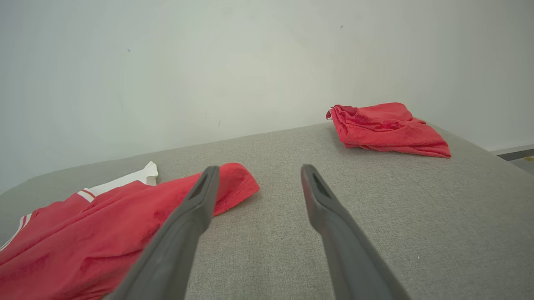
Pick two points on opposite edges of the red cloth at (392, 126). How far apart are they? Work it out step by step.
Actual size: about 16.5 cm
Edge pixels: (333, 121), (436, 131)
Size in the image = sqrt((436 - 333)^2 + (131 - 121)^2) = 103 px
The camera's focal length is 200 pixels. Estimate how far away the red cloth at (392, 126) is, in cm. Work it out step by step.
Depth = focal length * actual size / size in the image = 200 * 16.5 / 103 = 32.0 cm
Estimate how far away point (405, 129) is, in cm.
30.8
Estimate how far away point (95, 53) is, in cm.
53.9
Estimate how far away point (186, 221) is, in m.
0.077
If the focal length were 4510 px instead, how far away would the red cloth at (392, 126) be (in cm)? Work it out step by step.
Depth = focal length * actual size / size in the image = 4510 * 16.5 / 103 = 722.5 cm
